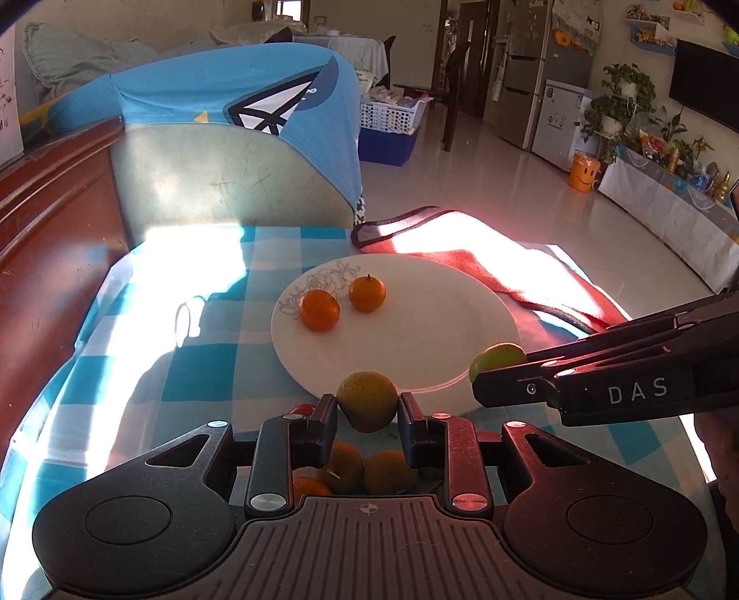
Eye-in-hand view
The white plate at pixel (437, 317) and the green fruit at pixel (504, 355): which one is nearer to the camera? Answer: green fruit
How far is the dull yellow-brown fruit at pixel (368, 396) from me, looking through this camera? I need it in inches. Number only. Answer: 5.5
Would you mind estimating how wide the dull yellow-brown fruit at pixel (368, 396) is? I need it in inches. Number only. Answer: 0.9
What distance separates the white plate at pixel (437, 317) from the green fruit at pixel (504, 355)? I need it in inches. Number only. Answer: 4.9
